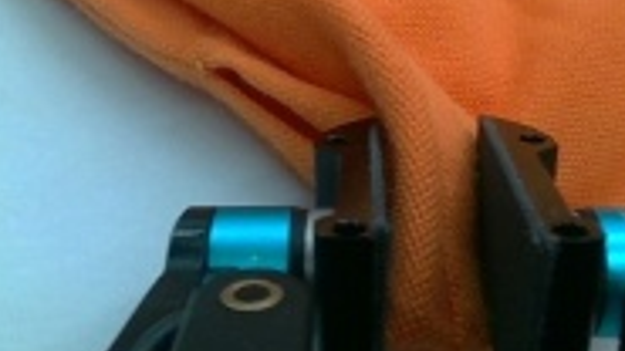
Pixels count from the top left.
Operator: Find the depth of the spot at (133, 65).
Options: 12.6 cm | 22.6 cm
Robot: 12.6 cm
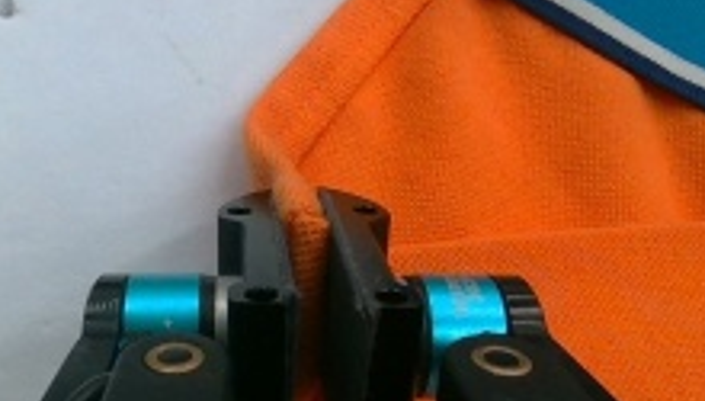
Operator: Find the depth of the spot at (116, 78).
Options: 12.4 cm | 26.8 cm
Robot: 12.4 cm
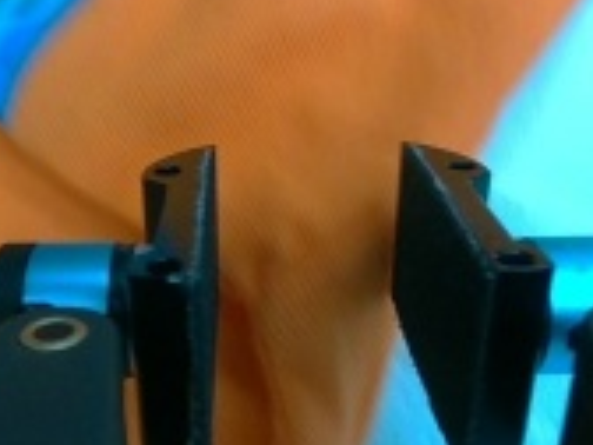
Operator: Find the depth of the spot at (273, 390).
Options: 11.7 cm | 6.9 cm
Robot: 11.7 cm
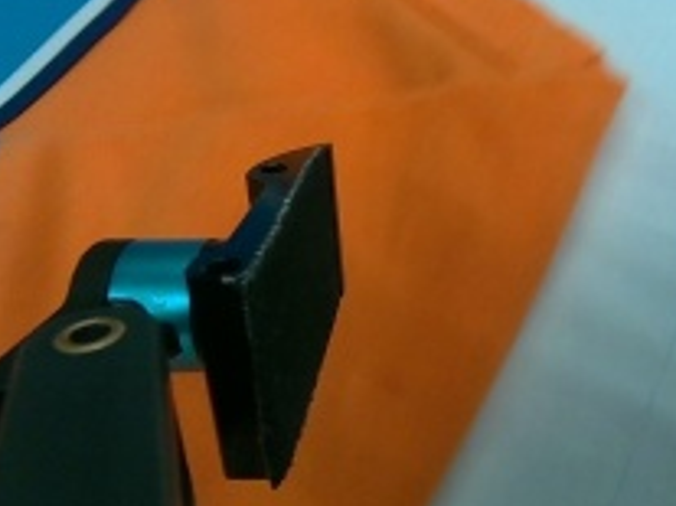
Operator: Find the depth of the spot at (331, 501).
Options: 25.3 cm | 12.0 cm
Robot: 12.0 cm
